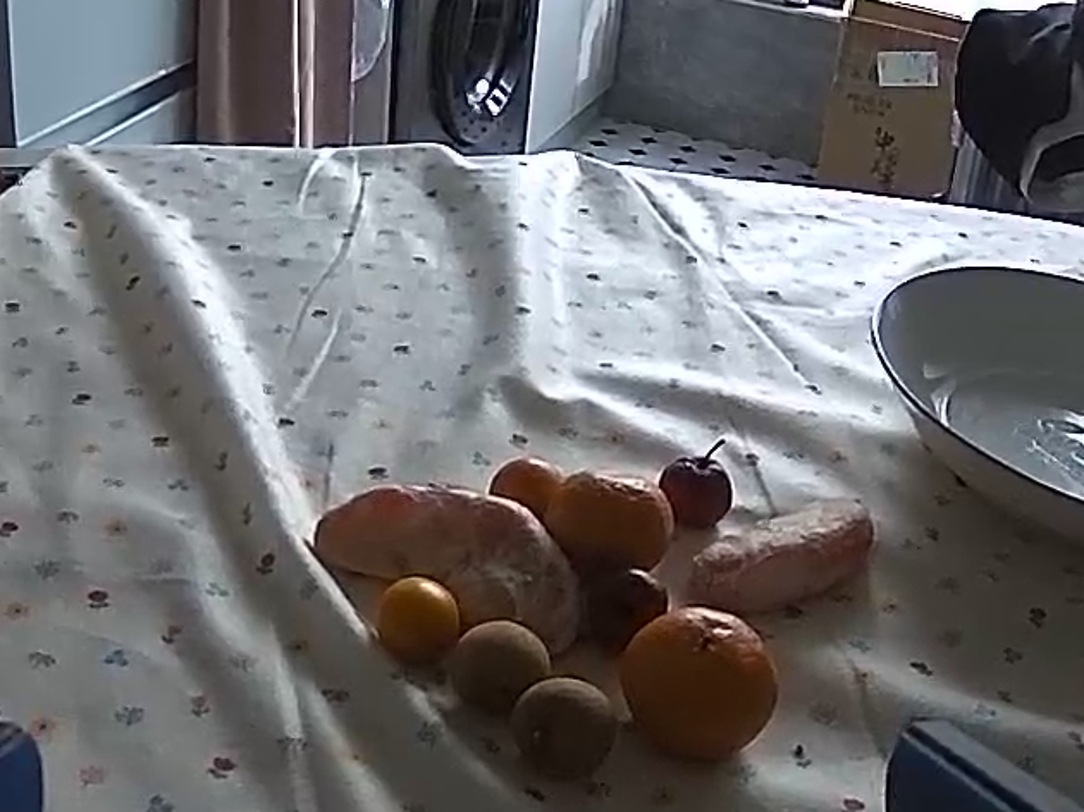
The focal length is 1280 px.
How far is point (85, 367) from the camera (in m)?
0.491
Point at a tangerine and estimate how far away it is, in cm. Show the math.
Position in the image: (699, 682)
Edges: (671, 613), (728, 755)
Size in the image = √((728 − 671)² + (755 − 613)²) = 153 px
Physical size ≈ 4.2 cm
Depth = focal length × physical size ÷ size in the image = 1280 × 4.2 ÷ 153 = 35.1 cm
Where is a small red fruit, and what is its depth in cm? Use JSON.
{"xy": [699, 487], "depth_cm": 43.1}
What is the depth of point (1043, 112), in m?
1.309
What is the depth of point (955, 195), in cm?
147.7
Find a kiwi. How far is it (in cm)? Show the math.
Position in the image: (565, 728)
Edges: (514, 705), (613, 746)
Size in the image = √((613 − 514)² + (746 − 705)²) = 107 px
Physical size ≈ 2.8 cm
Depth = focal length × physical size ÷ size in the image = 1280 × 2.8 ÷ 107 = 33.5 cm
